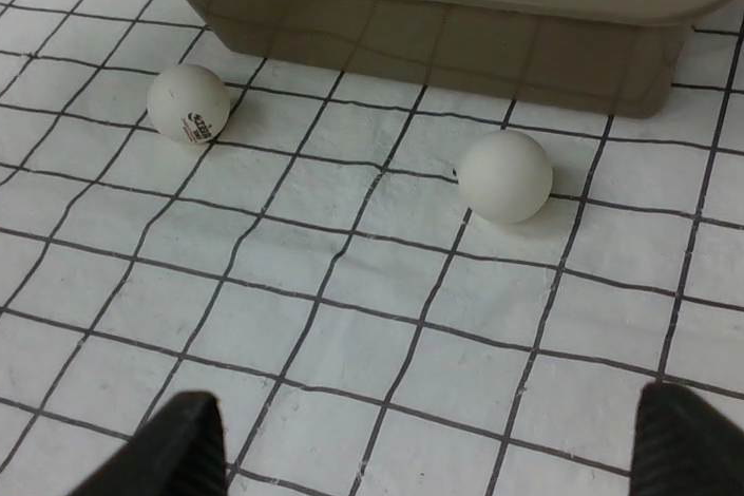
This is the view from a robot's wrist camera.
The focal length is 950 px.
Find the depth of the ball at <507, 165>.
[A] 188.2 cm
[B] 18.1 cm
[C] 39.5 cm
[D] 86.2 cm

[C]

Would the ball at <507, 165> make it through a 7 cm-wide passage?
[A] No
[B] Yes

[B]

